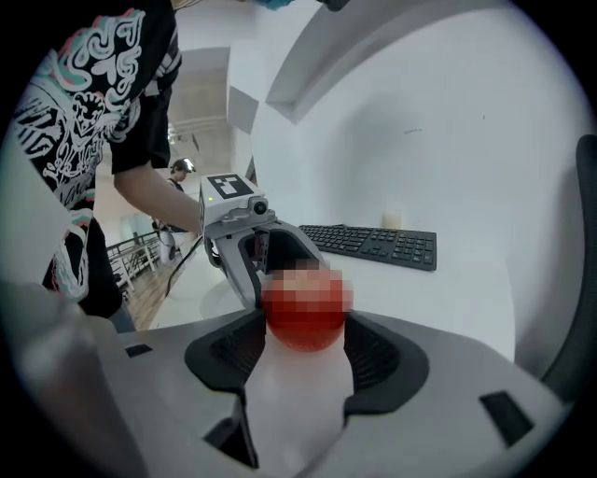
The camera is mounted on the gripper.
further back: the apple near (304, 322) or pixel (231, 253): Pixel (231, 253).
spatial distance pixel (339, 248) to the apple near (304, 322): 24.7 centimetres.
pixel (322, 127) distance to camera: 52.7 centimetres.
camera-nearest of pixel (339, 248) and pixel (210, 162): Pixel (339, 248).
